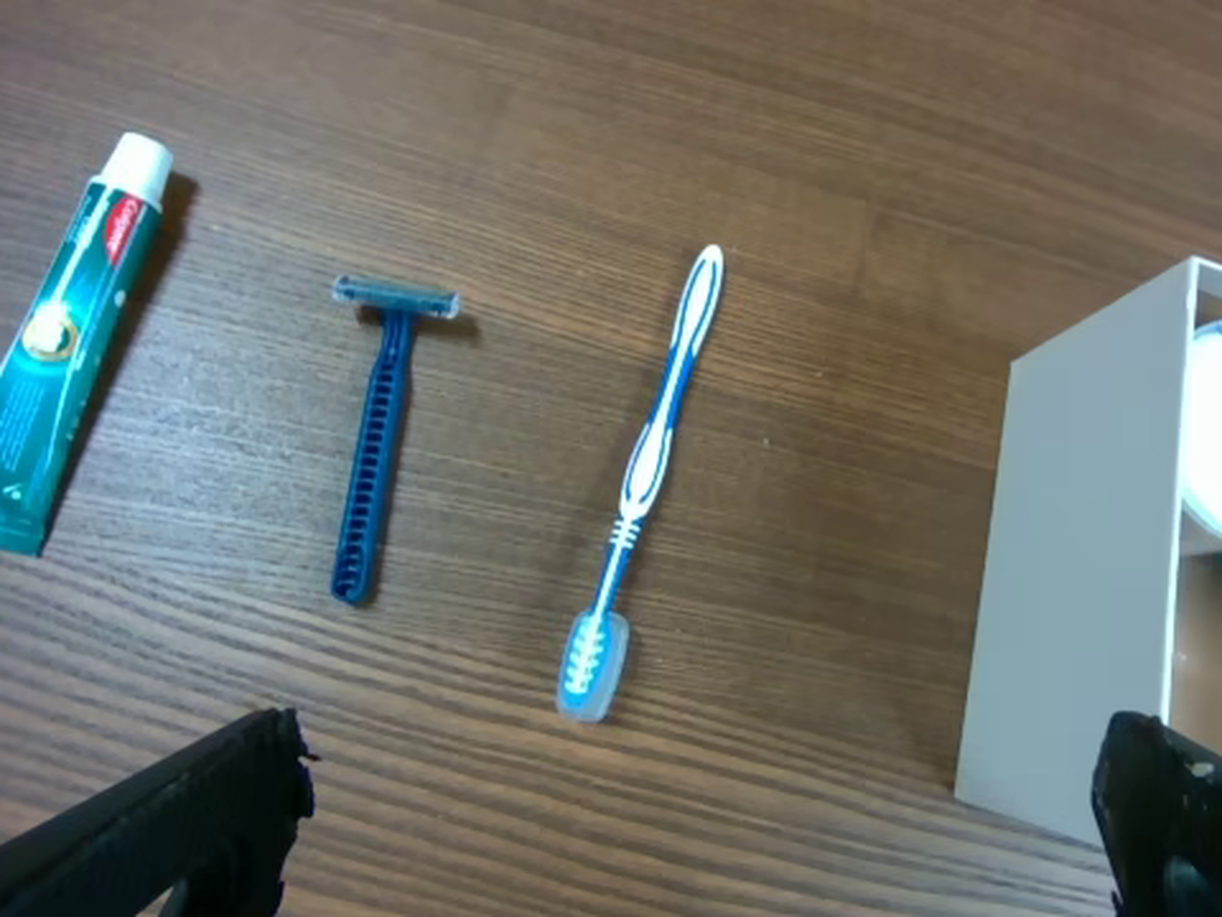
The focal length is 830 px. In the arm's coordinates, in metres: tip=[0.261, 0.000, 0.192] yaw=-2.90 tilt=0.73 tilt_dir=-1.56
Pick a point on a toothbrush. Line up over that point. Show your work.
Toothbrush: pixel (596, 640)
Going straight down, the gripper lands at: (582, 698)
Gap right in the picture ≈ 0.004 m
Gap up in the picture ≈ 0.019 m
Picture right, in the arm's axes = (cos(yaw), sin(yaw)) = (cos(-2.90), sin(-2.90)) = (-0.971, -0.239)
Picture up, in the arm's axes = (-sin(yaw), cos(yaw)) = (0.239, -0.971)
Move = gap right * picture right + gap up * picture up = 0.004 * (-0.971, -0.239) + 0.019 * (0.239, -0.971) = (0.001, -0.019) m
Goal = tip + move = (0.261, 0.000) + (0.001, -0.019) = (0.262, -0.019) m
Length of the move = sqrt(0.001^2 + (-0.019)^2) = 0.019 m
Lined up before the move (within 0.02 m)? 0.019 < 0.02, so yes
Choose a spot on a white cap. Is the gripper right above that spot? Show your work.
White cap: pixel (133, 174)
Going straight down, the gripper lands at: (582, 698)
Gap right in the picture ≈ -0.161 m
Gap up in the picture ≈ 0.170 m
Picture right, in the arm's axes = (cos(yaw), sin(yaw)) = (cos(-2.90), sin(-2.90)) = (-0.971, -0.239)
Picture up, in the arm's axes = (-sin(yaw), cos(yaw)) = (0.239, -0.971)
Move = gap right * picture right + gap up * picture up = -0.161 * (-0.971, -0.239) + 0.170 * (0.239, -0.971) = (0.197, -0.127) m
Goal = tip + move = (0.261, 0.000) + (0.197, -0.127) = (0.458, -0.127) m
Length of the move = sqrt(0.197^2 + (-0.127)^2) = 0.234 m
Lined up (within 0.02 m)? 0.234 >= 0.02, so no
